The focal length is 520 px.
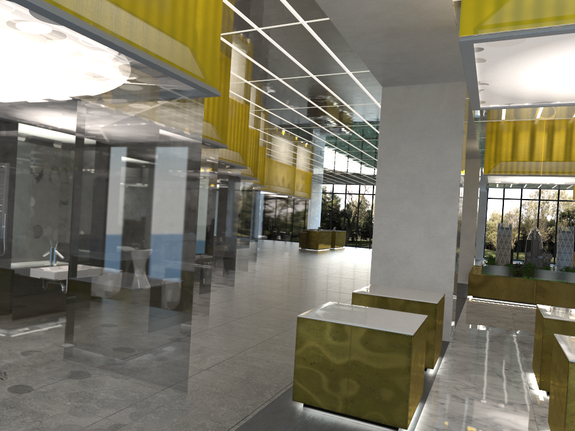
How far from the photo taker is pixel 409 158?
12.3 meters

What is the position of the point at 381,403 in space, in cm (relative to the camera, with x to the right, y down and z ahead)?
(100, 211, 633)

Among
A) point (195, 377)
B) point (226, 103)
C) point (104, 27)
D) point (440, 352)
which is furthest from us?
point (226, 103)

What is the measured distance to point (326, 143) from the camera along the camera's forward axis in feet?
83.5

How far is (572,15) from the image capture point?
5.33 meters

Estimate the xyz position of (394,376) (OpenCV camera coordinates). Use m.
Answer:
(1.13, 1.79, 6.29)

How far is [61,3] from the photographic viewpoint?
3.98 metres

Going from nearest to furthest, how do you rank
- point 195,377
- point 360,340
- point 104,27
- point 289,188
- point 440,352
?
point 104,27
point 360,340
point 195,377
point 440,352
point 289,188

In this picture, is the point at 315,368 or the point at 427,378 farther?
the point at 427,378

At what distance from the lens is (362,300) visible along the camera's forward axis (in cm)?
943

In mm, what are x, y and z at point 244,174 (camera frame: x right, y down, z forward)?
(-1711, -1638, 20976)

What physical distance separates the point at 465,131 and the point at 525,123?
7607mm

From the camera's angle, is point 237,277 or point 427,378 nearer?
point 427,378

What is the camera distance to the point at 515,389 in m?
8.88

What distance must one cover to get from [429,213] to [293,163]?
2317 centimetres

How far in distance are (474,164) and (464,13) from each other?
2045 centimetres

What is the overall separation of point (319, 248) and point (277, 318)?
30241 mm

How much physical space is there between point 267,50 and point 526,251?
15252mm

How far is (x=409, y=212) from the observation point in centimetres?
1228

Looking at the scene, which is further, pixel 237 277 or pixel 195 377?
pixel 237 277

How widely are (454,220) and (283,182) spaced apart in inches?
920

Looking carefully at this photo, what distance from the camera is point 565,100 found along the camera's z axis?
26.9 ft

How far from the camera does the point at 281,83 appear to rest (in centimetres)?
1430
